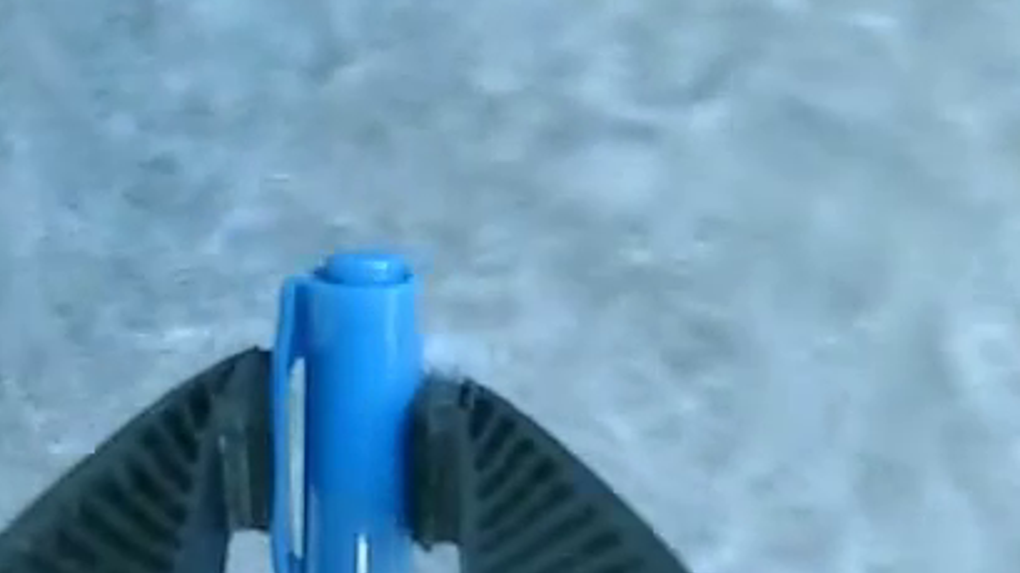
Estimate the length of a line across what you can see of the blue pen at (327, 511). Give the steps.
Real span ≈ 1.4 cm
Opposite edges: (273, 511), (405, 511)
Apparent span = 405 − 273 = 132 px
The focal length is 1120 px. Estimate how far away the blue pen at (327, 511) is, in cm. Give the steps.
Depth = focal length × real span / apparent span = 1120 × 1.4 / 132 = 11.9 cm
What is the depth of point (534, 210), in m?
0.191
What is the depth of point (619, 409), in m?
0.193
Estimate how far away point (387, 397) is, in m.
0.121
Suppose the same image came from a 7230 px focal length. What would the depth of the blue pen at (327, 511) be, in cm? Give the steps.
Depth = focal length × real span / apparent span = 7230 × 1.4 / 132 = 76.7 cm
